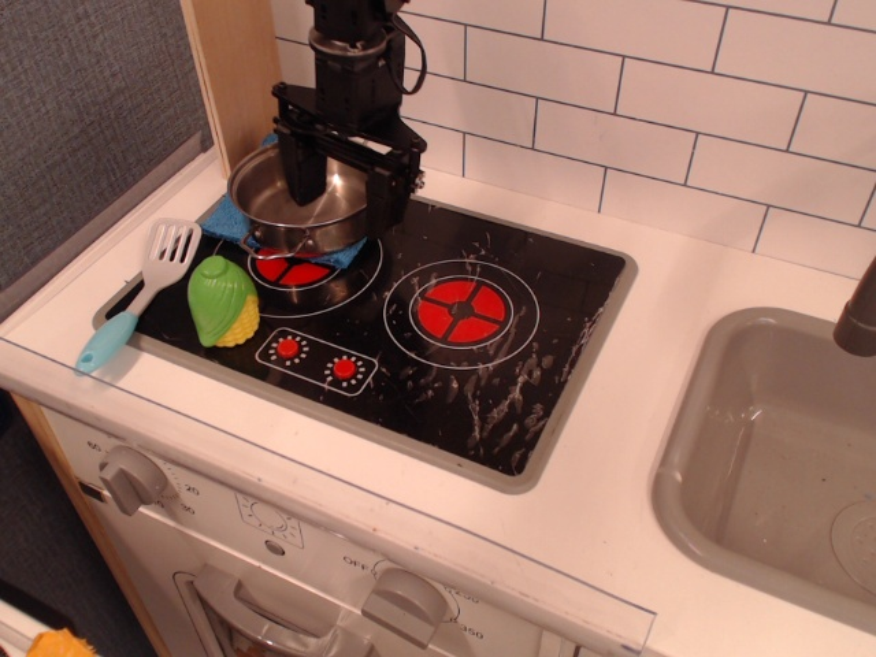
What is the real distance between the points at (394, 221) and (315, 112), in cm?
7.8
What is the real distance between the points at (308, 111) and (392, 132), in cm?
4.9
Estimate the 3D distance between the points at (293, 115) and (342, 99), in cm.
4.8
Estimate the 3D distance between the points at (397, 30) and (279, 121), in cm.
9.0
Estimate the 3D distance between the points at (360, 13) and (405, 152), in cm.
7.8
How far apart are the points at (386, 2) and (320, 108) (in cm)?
7.1
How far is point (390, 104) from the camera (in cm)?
46.5
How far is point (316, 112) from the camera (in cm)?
45.3
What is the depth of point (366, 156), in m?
0.461
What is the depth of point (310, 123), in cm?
48.2
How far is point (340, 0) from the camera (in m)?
0.404
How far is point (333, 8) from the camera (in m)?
0.408
